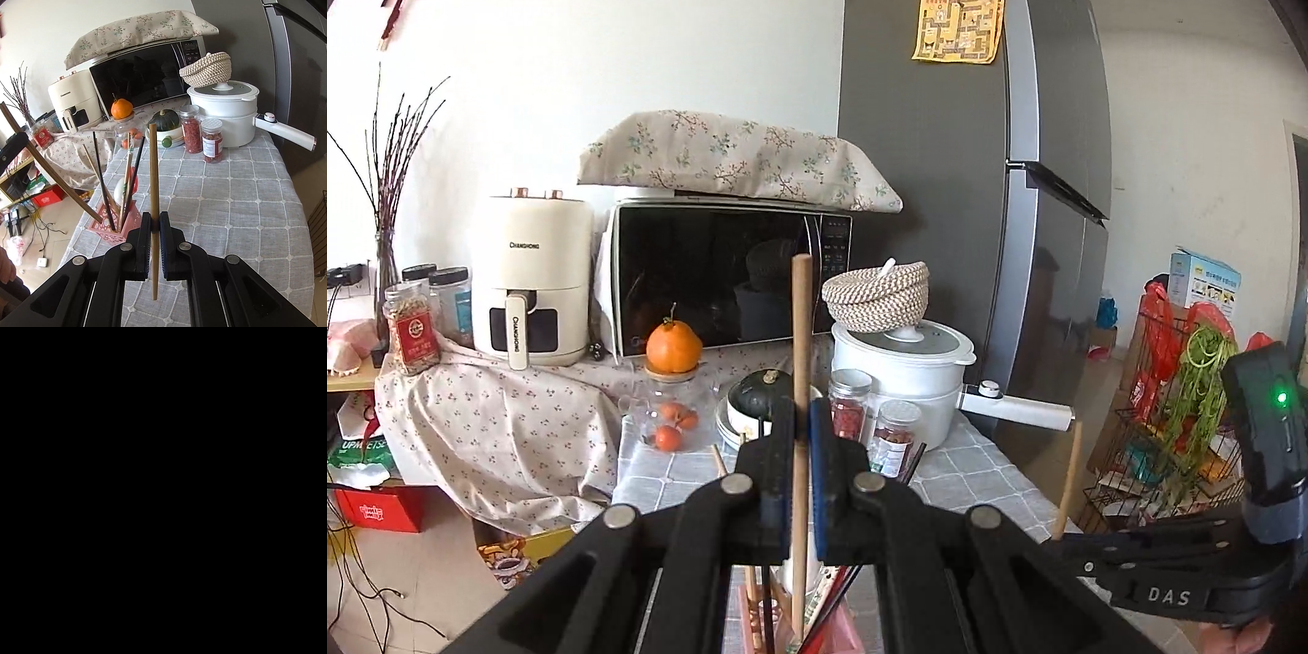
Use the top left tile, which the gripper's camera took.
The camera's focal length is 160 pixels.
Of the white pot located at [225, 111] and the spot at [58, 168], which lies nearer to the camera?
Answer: white pot located at [225, 111]
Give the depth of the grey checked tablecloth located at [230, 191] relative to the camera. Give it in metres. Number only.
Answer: 0.353
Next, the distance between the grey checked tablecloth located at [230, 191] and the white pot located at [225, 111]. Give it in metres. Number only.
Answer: 0.211
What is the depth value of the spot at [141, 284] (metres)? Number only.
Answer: 0.226
